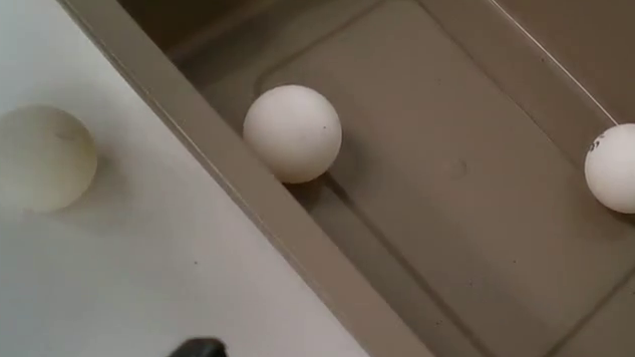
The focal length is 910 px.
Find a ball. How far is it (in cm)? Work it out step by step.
Location: (293, 136)
Opposite edges: (263, 94), (328, 168)
Apparent size = √((328 - 263)² + (168 - 94)²) = 98 px
Physical size ≈ 3.9 cm
Depth = focal length · physical size / apparent size = 910 · 3.9 / 98 = 36.2 cm
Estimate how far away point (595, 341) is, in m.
0.388
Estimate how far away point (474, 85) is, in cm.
43.4
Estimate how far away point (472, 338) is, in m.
0.374
